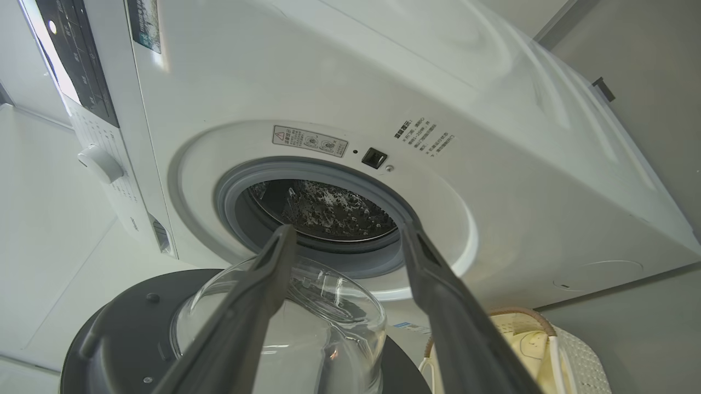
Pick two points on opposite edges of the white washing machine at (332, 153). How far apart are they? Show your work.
Physical size ≈ 77.8 cm
Endpoints: (83, 153), (640, 153)
Apparent size = 640 − 83 = 557 px
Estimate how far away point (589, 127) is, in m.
0.36
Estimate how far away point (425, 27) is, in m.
0.28
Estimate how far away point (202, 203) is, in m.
0.41
